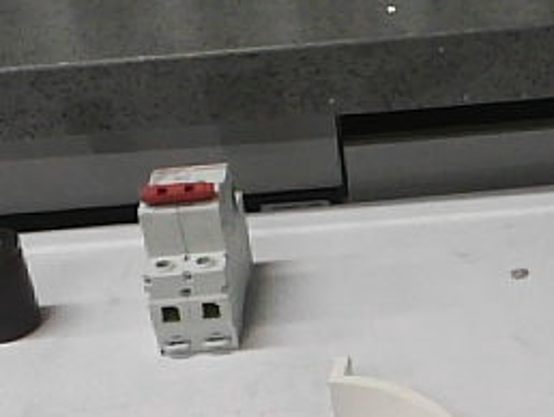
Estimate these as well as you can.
Along the optical axis, the spot at pixel <385, 190> is offset behind the spot at pixel <33, 400> by twelve centimetres.
With the spot at pixel <211, 250> set to zero depth, the spot at pixel <170, 147> sits at eleven centimetres.
The spot at pixel <220, 250> appears at a camera distance of forty-six centimetres.
From where the picture was taken, the spot at pixel <108, 312> is about fifty-one centimetres away.
